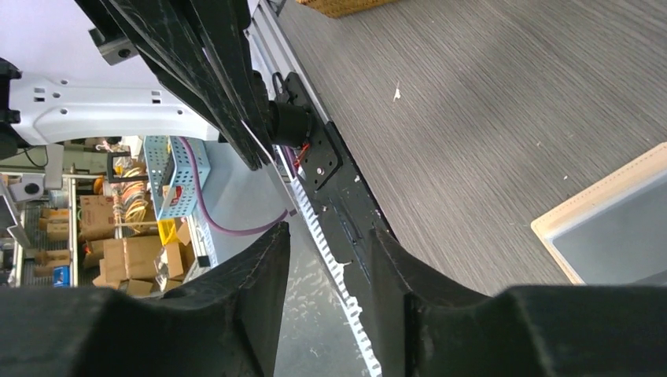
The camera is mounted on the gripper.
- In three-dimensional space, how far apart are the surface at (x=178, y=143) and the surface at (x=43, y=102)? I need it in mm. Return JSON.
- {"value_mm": 436}
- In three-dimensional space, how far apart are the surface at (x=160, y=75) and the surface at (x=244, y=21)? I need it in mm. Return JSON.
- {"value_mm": 53}
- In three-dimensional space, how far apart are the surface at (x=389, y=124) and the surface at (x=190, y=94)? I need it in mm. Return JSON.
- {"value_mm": 271}
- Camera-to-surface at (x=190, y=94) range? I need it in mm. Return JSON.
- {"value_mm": 175}
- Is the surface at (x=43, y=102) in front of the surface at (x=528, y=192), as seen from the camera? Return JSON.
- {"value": false}
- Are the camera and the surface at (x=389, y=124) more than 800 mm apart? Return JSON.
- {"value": false}
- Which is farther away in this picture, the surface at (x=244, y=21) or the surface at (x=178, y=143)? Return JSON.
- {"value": "surface at (x=178, y=143)"}
